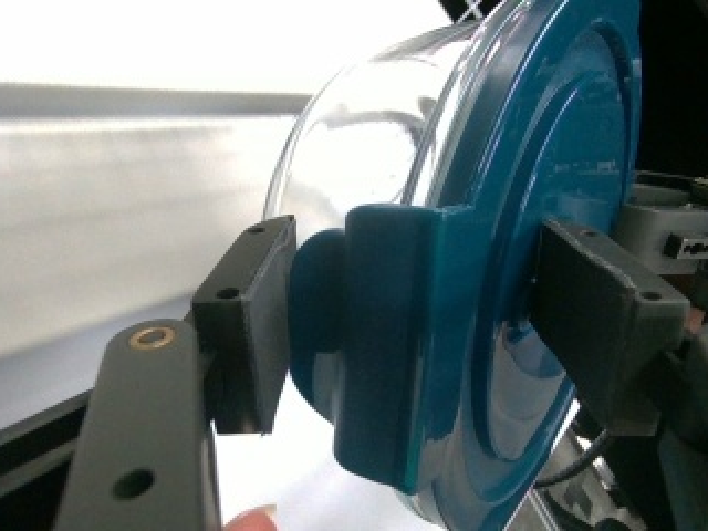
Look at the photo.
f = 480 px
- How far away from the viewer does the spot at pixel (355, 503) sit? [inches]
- I'd estimate 13.6 in.
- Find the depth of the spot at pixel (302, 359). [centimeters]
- 11.0 cm or so.
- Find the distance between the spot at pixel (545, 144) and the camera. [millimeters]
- 103 mm.
